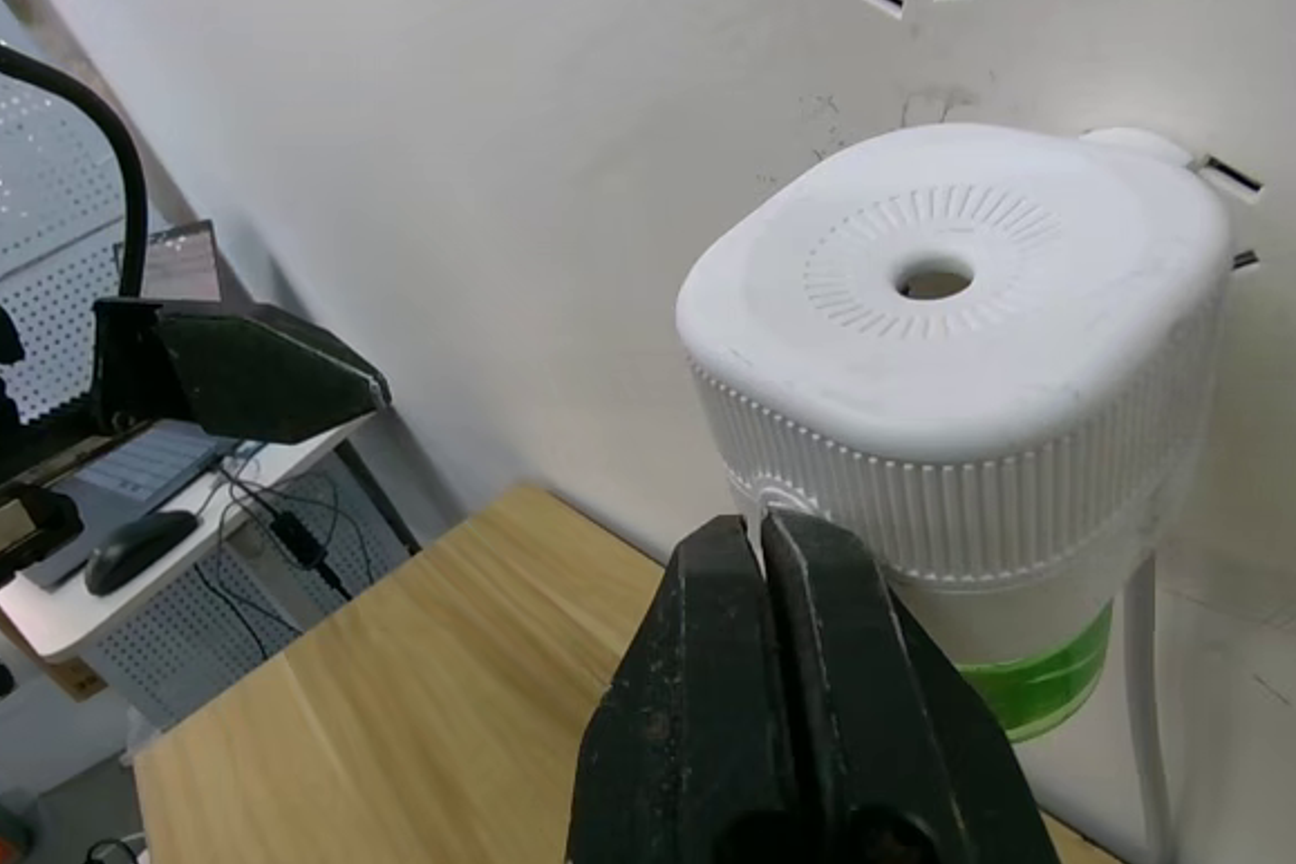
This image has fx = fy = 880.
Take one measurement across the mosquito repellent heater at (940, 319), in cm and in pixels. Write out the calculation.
Physical size ≈ 6.2 cm
Edges: (783, 188), (1173, 514)
Apparent size = sqrt((1173 - 783)^2 + (514 - 188)^2) = 508 px
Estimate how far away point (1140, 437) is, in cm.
8.6
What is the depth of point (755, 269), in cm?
10.6
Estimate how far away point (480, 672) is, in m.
0.470
